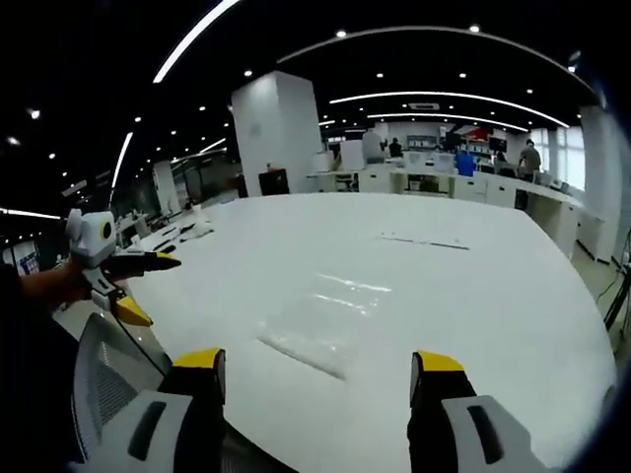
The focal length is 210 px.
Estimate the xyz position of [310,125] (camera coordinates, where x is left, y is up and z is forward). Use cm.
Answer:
(9.3, 186.8, 270.0)

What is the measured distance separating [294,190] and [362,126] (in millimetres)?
3633

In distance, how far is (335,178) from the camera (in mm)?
2762

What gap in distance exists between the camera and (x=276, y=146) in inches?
96.02

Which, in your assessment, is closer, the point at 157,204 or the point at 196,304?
the point at 196,304

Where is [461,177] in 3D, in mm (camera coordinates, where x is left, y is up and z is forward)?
(-1556, 785, 1733)

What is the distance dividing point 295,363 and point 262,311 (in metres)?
0.139

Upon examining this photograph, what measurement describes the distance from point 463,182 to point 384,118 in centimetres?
408.4

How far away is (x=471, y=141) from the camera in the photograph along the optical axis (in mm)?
3740

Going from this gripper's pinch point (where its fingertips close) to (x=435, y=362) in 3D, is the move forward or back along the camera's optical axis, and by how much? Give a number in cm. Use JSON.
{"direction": "back", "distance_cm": 4.6}

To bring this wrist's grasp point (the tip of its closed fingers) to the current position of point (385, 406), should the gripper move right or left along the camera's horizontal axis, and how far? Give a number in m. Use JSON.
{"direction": "right", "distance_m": 0.070}

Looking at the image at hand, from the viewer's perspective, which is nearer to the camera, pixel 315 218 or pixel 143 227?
pixel 315 218

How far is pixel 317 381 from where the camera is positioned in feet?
0.770

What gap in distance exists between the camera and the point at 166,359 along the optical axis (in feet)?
0.883

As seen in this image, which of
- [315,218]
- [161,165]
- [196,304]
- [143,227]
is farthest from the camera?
[161,165]

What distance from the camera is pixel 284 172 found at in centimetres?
253.9

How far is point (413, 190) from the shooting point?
4.065 metres

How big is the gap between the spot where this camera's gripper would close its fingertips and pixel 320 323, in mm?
216

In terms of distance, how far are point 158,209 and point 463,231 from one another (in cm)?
613.5

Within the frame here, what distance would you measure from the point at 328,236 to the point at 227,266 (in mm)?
324

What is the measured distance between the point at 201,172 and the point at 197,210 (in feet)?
14.204

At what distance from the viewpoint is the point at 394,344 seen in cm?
27.0

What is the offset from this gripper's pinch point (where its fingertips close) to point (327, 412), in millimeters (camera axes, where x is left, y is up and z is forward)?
(-2, -135, 64)

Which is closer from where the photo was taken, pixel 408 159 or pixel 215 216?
pixel 215 216

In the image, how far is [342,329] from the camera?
0.315 metres

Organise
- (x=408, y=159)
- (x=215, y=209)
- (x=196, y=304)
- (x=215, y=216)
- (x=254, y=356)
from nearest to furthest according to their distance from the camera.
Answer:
1. (x=254, y=356)
2. (x=196, y=304)
3. (x=215, y=216)
4. (x=215, y=209)
5. (x=408, y=159)

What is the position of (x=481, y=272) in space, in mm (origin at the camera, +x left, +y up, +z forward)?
(-380, -49, 368)
